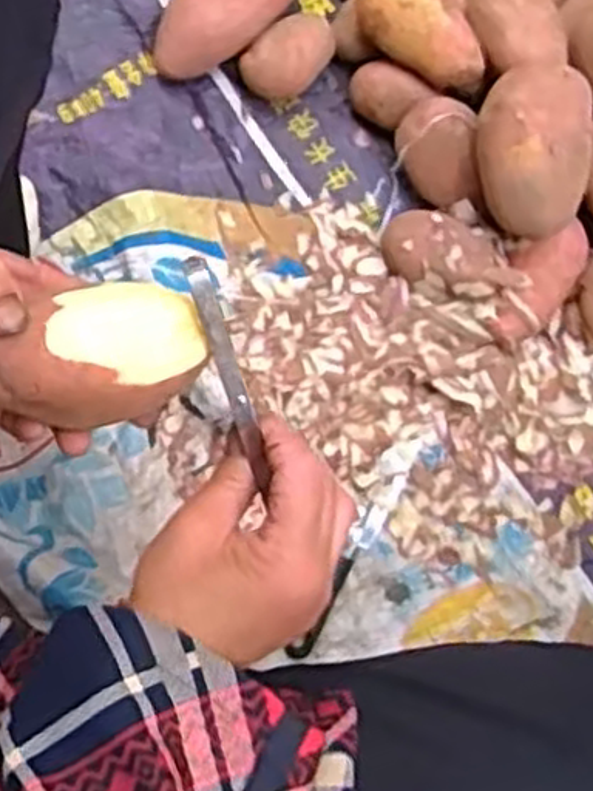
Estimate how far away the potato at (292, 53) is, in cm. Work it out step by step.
Endpoints: (252, 93), (327, 20)
Actual size ≈ 8.9 cm
Size in the image = √((327 − 252)² + (93 − 20)²) = 105 px
Focal length ≈ 1010 px
Distance = focal length × actual size ÷ size in the image = 1010 × 8.9 ÷ 105 = 85.6 cm
